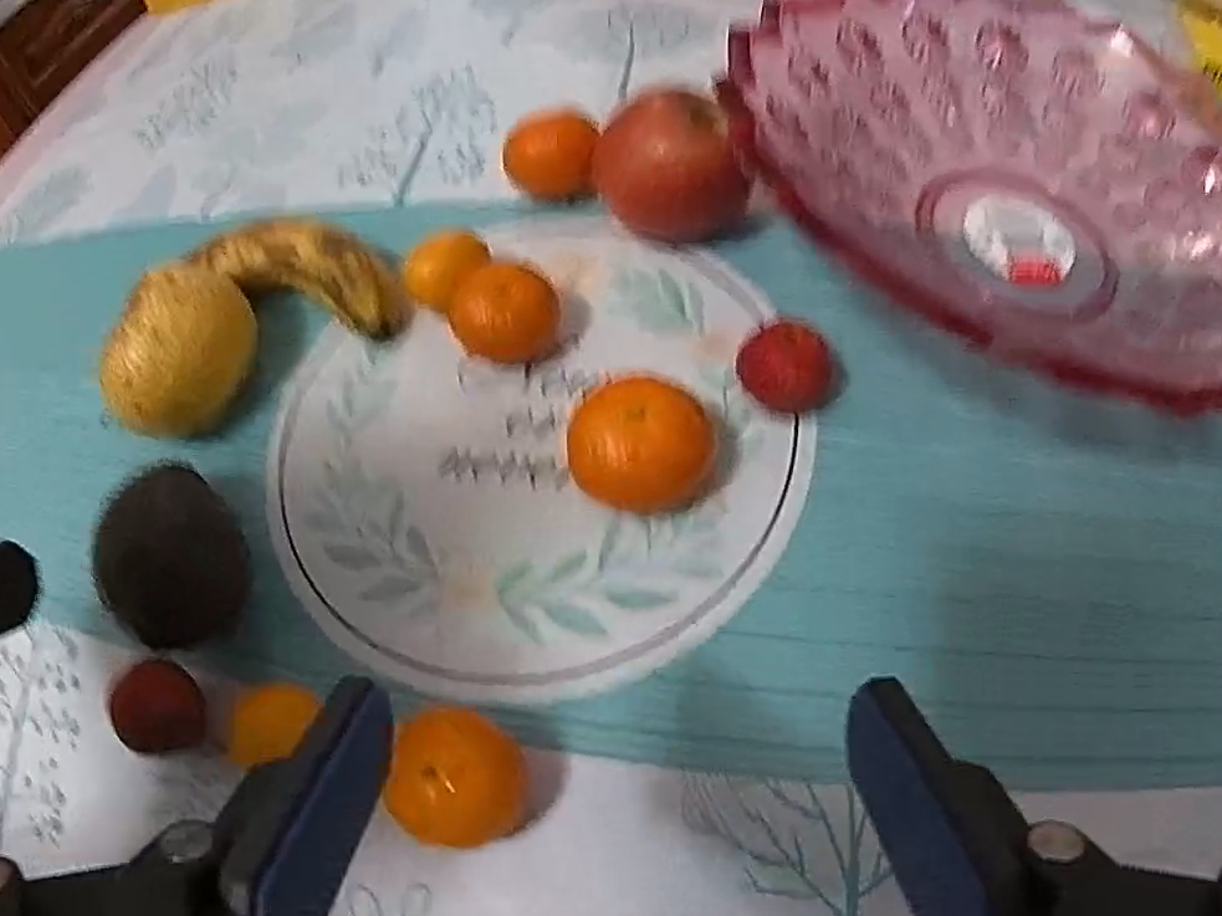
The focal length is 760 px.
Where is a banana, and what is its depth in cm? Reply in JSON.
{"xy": [275, 255], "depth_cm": 29.4}
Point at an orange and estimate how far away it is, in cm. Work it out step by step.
Location: (640, 434)
Endpoints: (569, 420), (711, 468)
Apparent span = √((711 - 569)² + (468 - 420)²) = 150 px
Real span ≈ 4.6 cm
Distance = focal length · real span / apparent span = 760 · 4.6 / 150 = 23.3 cm
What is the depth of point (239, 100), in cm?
42.2
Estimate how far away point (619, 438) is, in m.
0.23
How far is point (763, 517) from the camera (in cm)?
24.4
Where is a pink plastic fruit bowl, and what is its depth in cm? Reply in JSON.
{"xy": [1054, 193], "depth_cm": 30.7}
